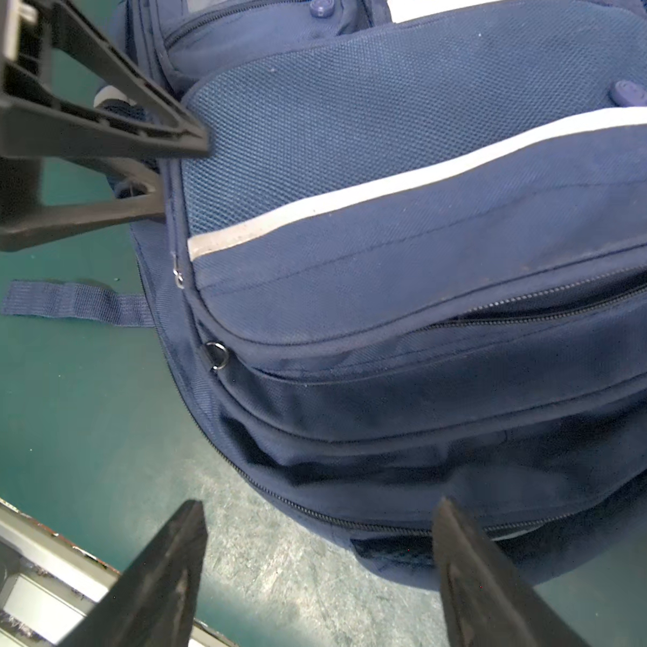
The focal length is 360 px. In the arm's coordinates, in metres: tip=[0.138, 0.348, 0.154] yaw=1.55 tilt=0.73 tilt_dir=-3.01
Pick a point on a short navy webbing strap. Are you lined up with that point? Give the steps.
Short navy webbing strap: at (70, 302)
Where the gripper would land if it went straight down: (329, 475)
Error right in the image ≈ -0.202 m
Error up in the image ≈ 0.104 m
Image right, in the arm's axes = (cos(yaw), sin(yaw)) = (cos(1.55), sin(1.55)) = (0.021, 1.000)
Image up, in the arm's axes = (-sin(yaw), cos(yaw)) = (-1.000, 0.021)
Move = error right × image right + error up × image up = -0.202 × (0.021, 1.000) + 0.104 × (-1.000, 0.021) = (-0.108, -0.200) m
New position = tip + move = (0.138, 0.348) + (-0.108, -0.200) = (0.030, 0.148) m
Length of the move = √((-0.108)² + (-0.200)²) = 0.227 m
Lined up (within 0.02 m)? 0.227 ≥ 0.02, so no
